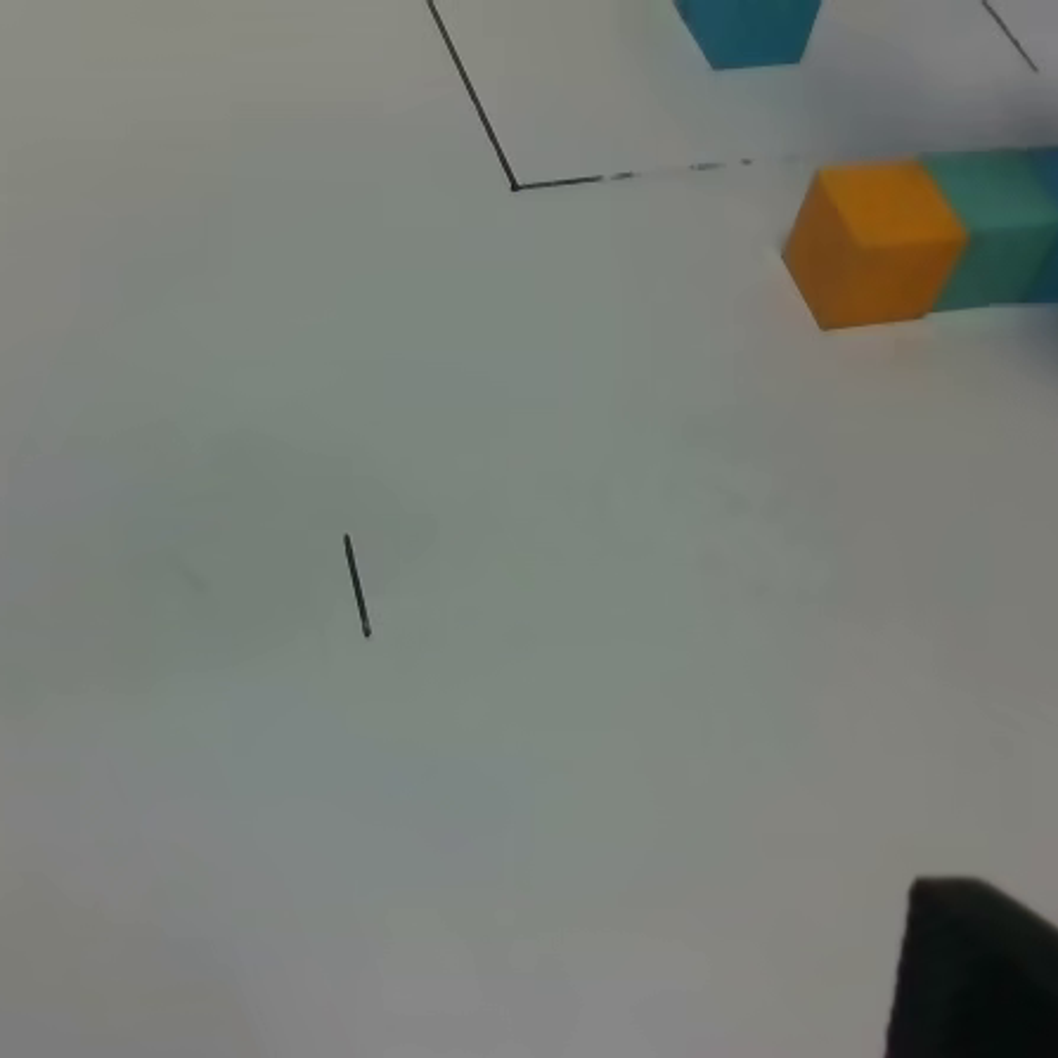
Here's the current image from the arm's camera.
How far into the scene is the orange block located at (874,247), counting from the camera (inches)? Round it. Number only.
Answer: 20
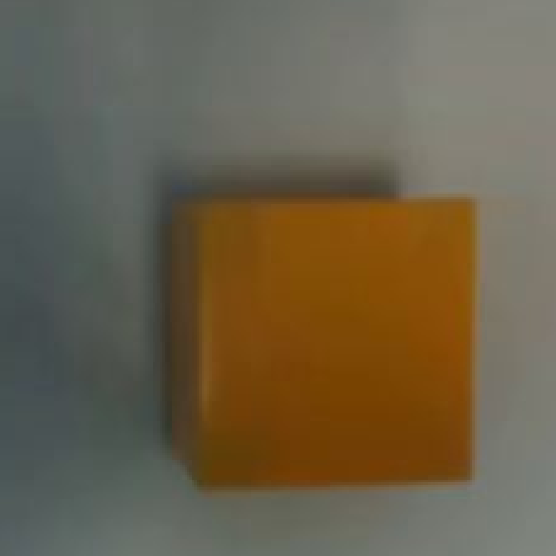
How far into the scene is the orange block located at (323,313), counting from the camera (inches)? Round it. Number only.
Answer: 9
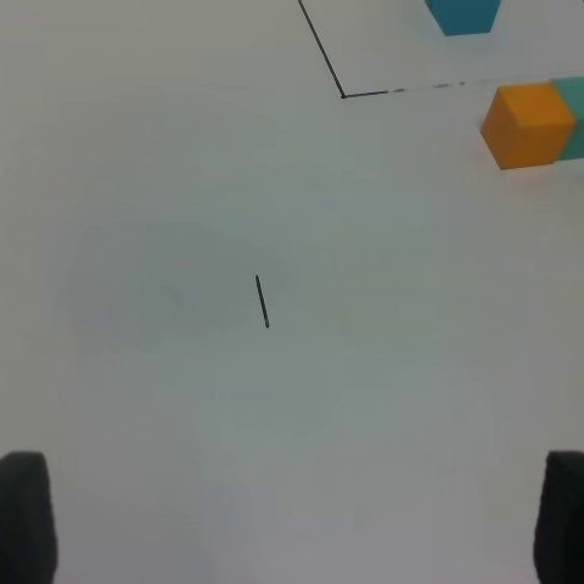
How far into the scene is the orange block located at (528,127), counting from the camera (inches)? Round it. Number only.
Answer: 20
